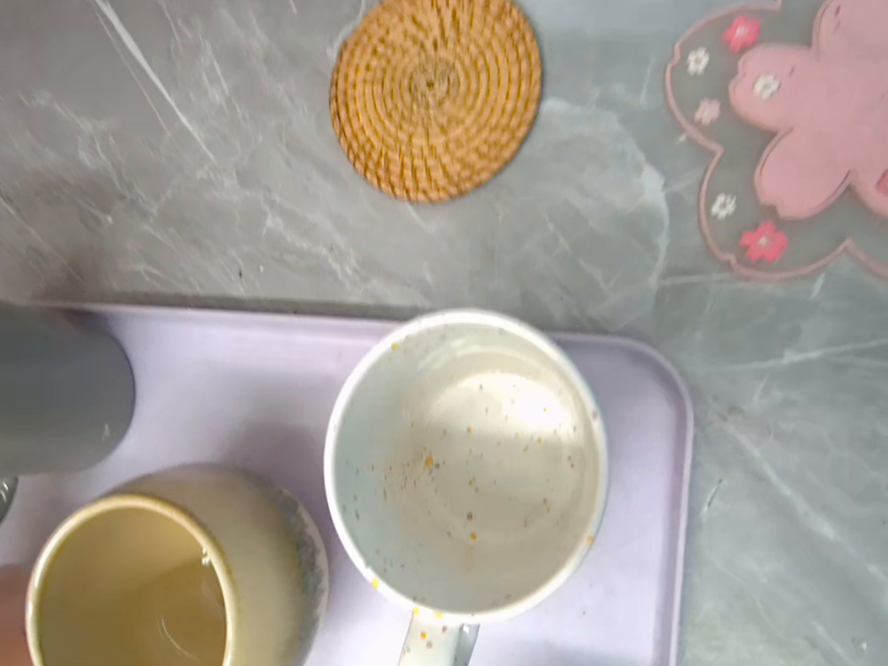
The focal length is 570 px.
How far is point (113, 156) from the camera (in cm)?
32.4
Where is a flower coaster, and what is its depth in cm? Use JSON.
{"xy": [860, 93], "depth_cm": 24.8}
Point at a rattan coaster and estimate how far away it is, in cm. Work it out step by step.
Pixel: (438, 69)
Edge pixels: (357, 28), (518, 149)
Size in pixels = √((518 − 357)² + (149 − 28)²) = 201 px
Real size ≈ 10.6 cm
Distance = focal length × real size ÷ size in pixels = 570 × 10.6 ÷ 201 = 30.1 cm
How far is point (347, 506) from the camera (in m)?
0.185
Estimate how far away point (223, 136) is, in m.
0.311
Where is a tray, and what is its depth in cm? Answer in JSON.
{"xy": [242, 378], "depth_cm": 29.6}
